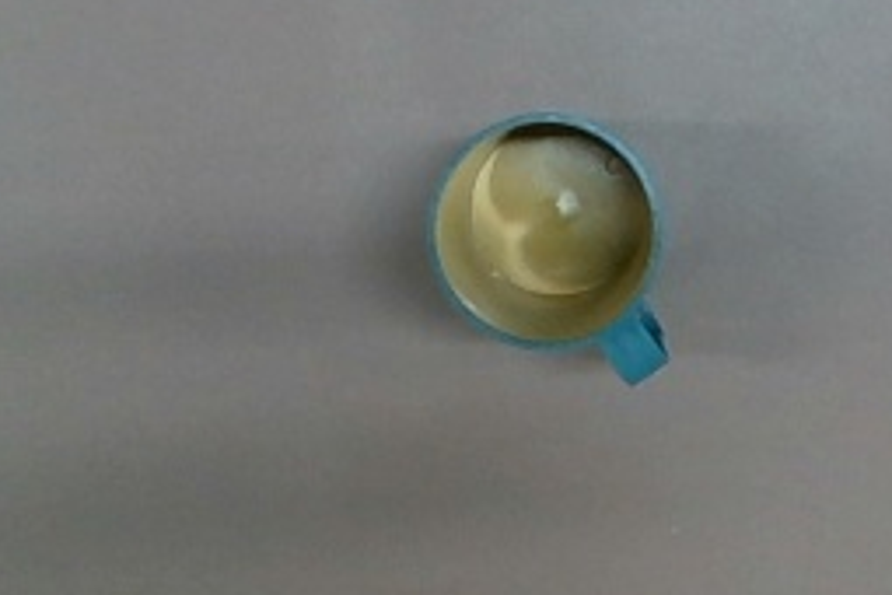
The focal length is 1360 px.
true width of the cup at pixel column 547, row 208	91 mm
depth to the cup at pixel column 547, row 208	563 mm
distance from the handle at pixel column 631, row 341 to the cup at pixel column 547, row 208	71 mm
